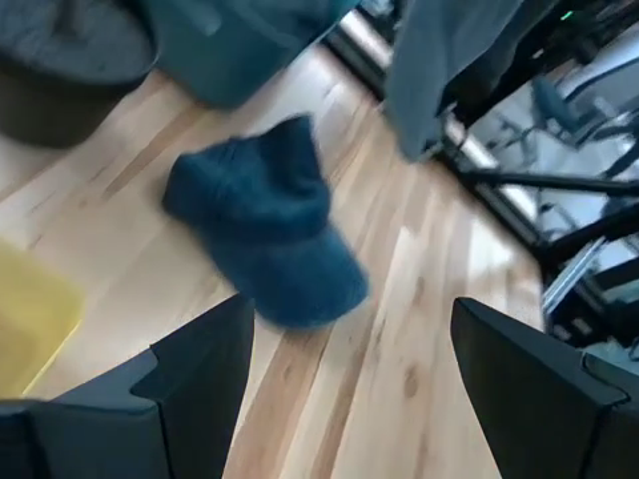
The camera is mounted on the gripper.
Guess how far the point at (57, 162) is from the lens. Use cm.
approx. 32.2 centimetres

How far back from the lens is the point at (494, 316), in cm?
approx. 9.3 centimetres

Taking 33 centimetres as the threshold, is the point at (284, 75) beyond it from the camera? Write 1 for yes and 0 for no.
1

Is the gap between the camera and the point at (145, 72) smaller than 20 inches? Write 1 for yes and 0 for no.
1

